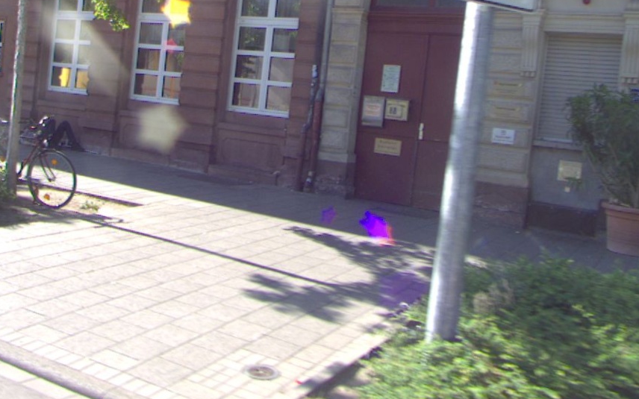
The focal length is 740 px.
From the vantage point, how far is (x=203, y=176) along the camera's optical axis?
42.1 ft

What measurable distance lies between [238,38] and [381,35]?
273cm

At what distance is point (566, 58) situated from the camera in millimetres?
10644

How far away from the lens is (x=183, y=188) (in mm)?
10965

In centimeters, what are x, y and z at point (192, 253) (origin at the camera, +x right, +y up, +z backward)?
(-122, -50, -699)

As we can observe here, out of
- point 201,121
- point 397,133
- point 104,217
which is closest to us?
point 104,217

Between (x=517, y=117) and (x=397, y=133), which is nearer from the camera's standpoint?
(x=517, y=117)

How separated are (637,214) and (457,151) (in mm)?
2864

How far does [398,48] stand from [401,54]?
98 mm

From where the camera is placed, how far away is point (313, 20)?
12.0 meters

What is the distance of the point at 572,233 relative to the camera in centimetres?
1046

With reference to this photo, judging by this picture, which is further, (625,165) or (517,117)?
(517,117)

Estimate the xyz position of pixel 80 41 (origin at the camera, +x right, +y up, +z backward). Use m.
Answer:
(-4.98, 3.15, -14.72)

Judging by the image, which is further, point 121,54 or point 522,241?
point 121,54

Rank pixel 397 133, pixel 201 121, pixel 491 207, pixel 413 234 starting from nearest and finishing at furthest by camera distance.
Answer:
1. pixel 413 234
2. pixel 491 207
3. pixel 397 133
4. pixel 201 121

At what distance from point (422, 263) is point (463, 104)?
174 inches

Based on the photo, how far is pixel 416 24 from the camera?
37.6ft

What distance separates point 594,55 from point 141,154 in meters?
7.85

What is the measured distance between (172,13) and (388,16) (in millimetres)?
4790

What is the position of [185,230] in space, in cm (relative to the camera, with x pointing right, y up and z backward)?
(-146, -32, -795)

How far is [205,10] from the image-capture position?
42.1 ft

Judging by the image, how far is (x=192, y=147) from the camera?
13.1 m

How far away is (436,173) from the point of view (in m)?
11.6
